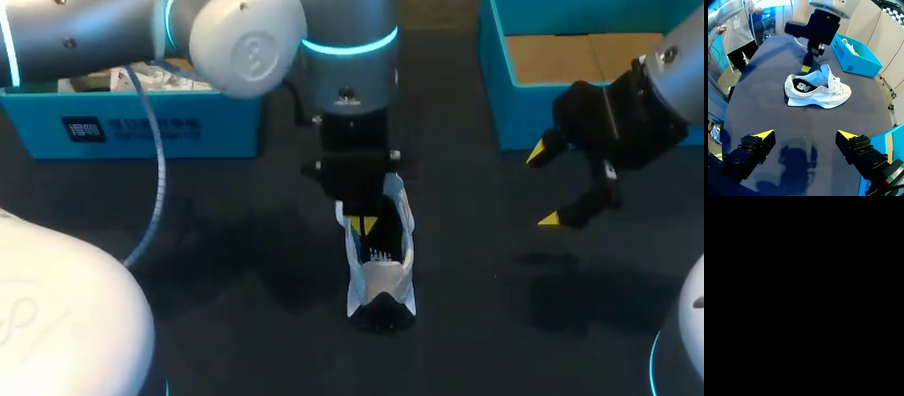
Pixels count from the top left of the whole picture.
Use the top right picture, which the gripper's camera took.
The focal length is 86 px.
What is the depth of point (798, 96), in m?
0.289
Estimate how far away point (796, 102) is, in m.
0.331
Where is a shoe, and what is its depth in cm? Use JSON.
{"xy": [816, 92], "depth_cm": 27.5}
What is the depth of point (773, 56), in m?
0.502
